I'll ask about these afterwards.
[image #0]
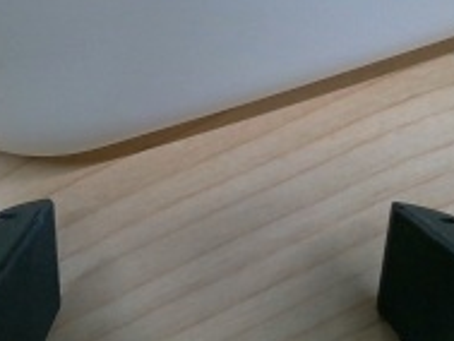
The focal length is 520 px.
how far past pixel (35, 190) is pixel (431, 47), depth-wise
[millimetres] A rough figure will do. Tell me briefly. With pixel (35, 190) set to zero depth, pixel (431, 47) sits at 37 millimeters.
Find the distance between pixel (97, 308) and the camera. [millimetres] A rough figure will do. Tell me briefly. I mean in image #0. The depth of pixel (97, 308) is 103 millimeters.
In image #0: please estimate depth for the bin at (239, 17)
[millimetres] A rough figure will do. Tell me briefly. Relative to the camera, the bin at (239, 17) sits at a depth of 100 millimeters.
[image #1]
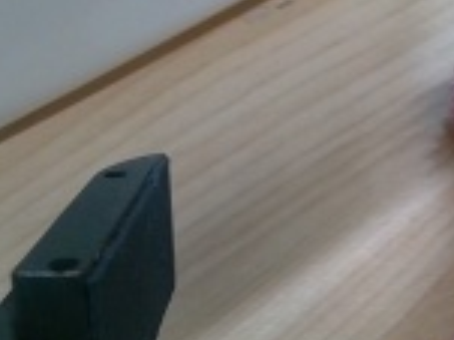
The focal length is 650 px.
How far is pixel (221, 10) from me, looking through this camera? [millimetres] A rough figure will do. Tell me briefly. The distance between the lens and pixel (221, 10) is 194 millimeters.
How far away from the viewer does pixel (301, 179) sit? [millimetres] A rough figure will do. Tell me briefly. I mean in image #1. Measured from the camera, pixel (301, 179) is 182 millimeters away.
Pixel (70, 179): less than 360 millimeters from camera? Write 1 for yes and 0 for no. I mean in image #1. 1
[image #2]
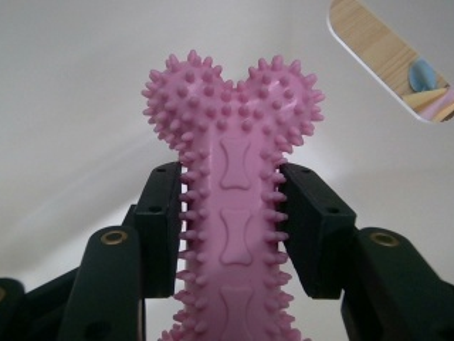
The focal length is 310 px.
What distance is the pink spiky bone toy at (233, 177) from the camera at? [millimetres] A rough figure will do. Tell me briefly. The camera is separated from the pink spiky bone toy at (233, 177) by 88 millimeters.
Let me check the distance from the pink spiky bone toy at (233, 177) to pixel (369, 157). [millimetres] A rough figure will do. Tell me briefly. Going straight from the pink spiky bone toy at (233, 177) to pixel (369, 157) covers 152 millimeters.
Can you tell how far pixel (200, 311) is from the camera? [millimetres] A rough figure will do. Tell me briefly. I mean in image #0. Measured from the camera, pixel (200, 311) is 105 millimeters away.
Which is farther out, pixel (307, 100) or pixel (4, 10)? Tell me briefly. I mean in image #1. For pixel (307, 100) versus pixel (4, 10), the deeper object is pixel (307, 100).
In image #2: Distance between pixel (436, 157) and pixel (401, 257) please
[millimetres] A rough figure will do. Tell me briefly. The 3D distance between pixel (436, 157) and pixel (401, 257) comes to 131 millimeters.
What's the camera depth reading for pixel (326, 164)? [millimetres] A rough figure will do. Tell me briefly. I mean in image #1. Measured from the camera, pixel (326, 164) is 183 millimeters away.
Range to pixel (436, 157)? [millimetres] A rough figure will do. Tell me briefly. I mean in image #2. In camera coordinates, pixel (436, 157) has a depth of 171 millimeters.
